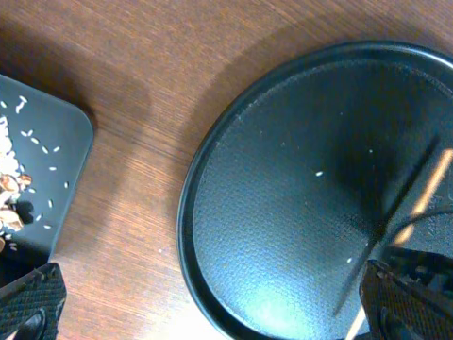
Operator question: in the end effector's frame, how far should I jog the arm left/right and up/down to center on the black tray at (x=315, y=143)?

101 mm to the right / 39 mm down.

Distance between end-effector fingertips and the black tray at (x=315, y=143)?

245 mm.

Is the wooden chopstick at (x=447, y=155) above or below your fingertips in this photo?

Above.

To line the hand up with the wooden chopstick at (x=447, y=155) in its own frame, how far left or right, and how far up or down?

250 mm to the right / 57 mm down.

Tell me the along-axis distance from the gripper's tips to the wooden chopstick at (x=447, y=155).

231 mm.

